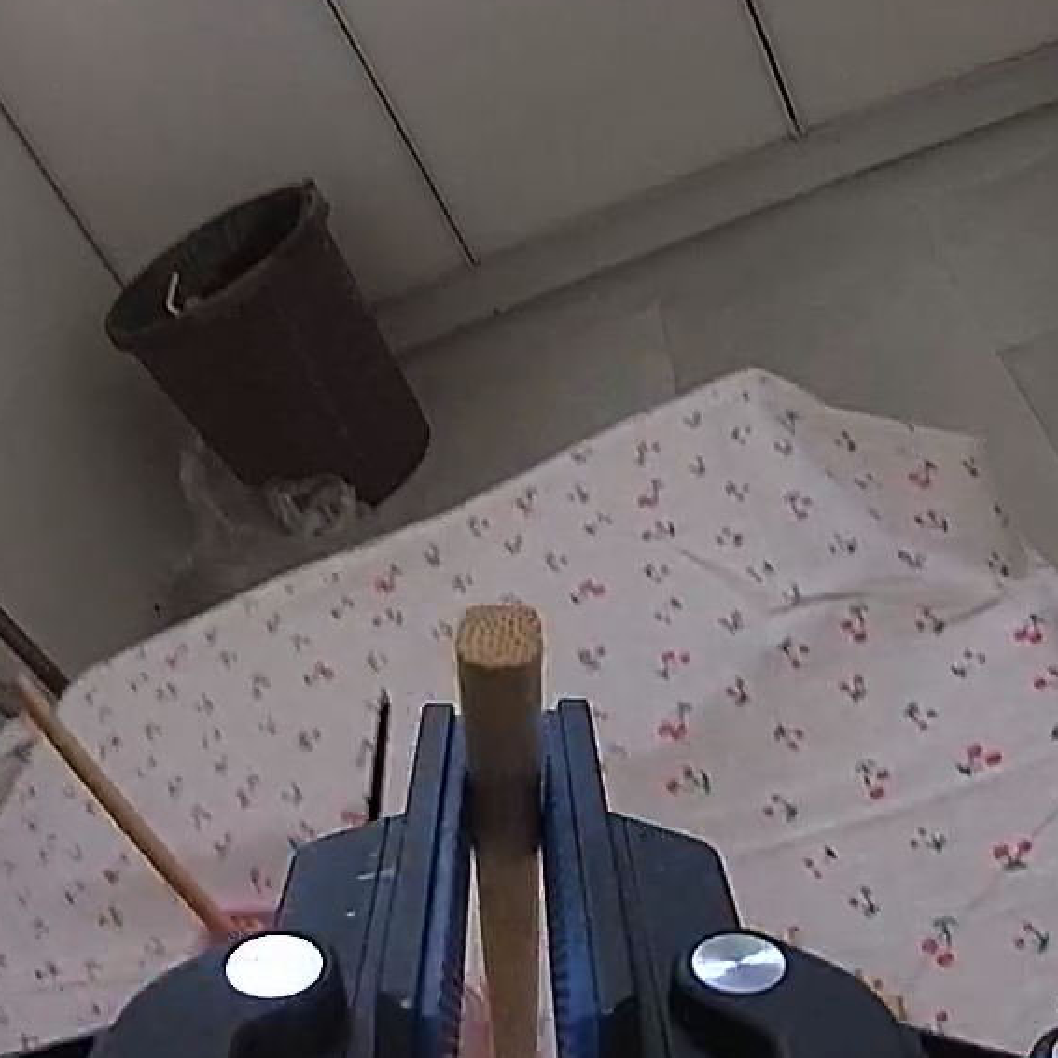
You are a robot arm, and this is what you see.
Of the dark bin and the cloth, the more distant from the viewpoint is the dark bin.
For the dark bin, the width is 21.4 centimetres.
